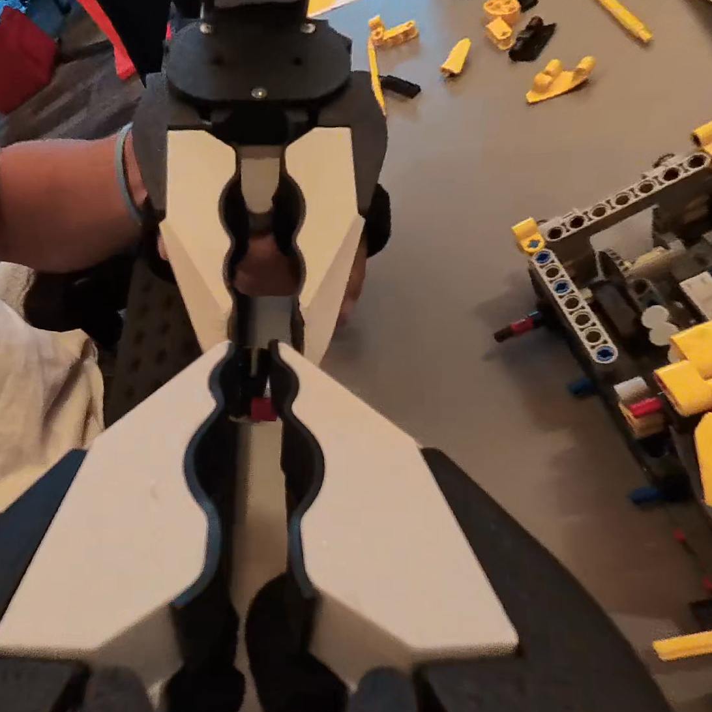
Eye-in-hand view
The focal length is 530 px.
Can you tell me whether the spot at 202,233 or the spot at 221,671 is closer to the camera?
The spot at 202,233.
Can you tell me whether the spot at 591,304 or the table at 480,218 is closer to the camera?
The spot at 591,304.
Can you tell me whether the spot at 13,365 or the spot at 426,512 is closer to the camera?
The spot at 426,512.
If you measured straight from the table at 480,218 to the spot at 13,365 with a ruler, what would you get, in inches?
11.7in.
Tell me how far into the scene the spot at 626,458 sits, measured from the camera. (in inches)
8.7in.
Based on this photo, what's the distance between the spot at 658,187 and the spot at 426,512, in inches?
7.4in.
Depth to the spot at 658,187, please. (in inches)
8.8in.
